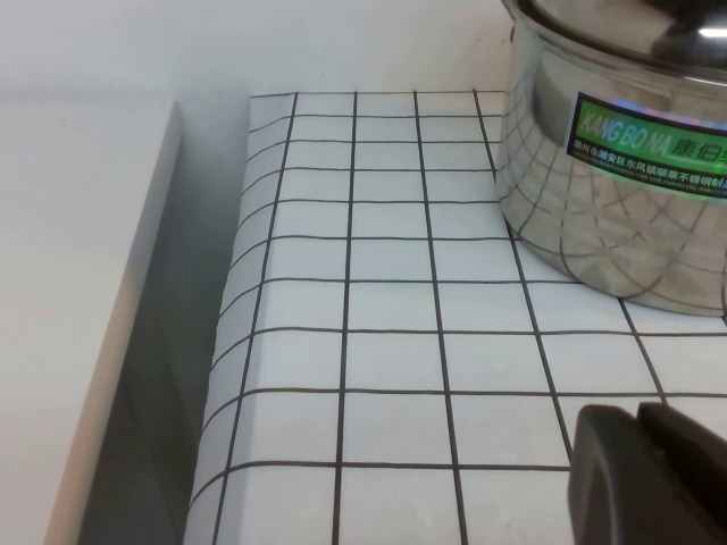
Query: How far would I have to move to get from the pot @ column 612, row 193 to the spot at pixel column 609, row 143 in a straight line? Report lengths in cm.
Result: 2.5 centimeters.
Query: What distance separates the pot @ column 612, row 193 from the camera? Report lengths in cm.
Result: 32.3 centimeters.
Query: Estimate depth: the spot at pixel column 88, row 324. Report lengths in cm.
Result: 33.0 centimeters.
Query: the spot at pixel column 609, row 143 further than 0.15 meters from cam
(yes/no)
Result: Yes.
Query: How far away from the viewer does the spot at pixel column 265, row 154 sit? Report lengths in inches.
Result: 17.4 inches.
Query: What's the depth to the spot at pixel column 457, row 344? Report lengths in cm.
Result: 31.6 centimeters.
